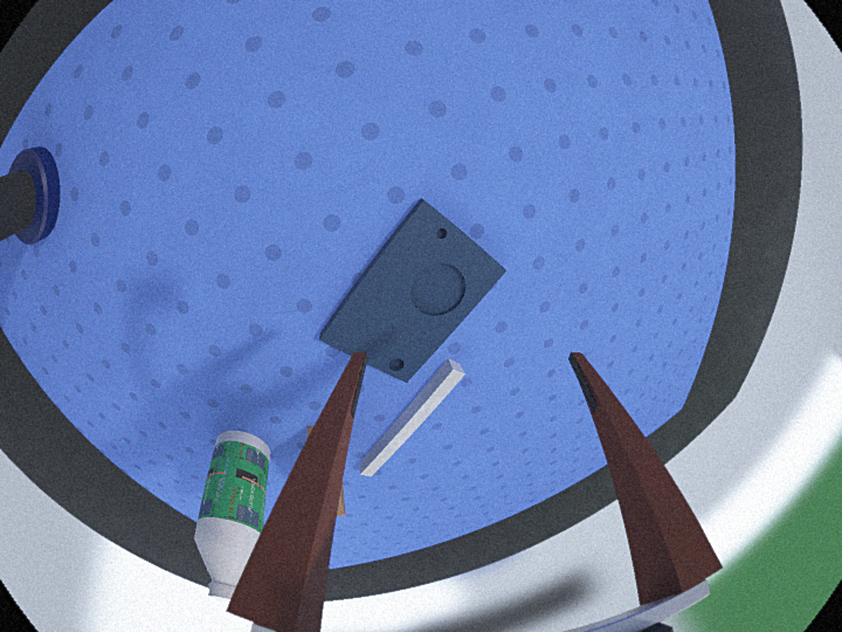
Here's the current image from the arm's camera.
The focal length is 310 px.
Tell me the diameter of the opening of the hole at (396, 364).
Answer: ~1.4 cm.
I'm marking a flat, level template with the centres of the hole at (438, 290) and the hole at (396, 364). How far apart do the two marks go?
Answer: ~7.6 cm.
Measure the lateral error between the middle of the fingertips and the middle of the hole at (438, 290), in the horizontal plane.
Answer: ~2.0 cm.
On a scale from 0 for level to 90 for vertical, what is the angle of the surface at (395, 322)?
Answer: ~0 degrees.
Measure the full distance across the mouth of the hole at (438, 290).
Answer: ~4.5 cm.
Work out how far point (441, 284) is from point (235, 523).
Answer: ~27.6 cm.
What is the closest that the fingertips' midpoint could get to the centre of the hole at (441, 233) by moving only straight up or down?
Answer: ~3.3 cm.
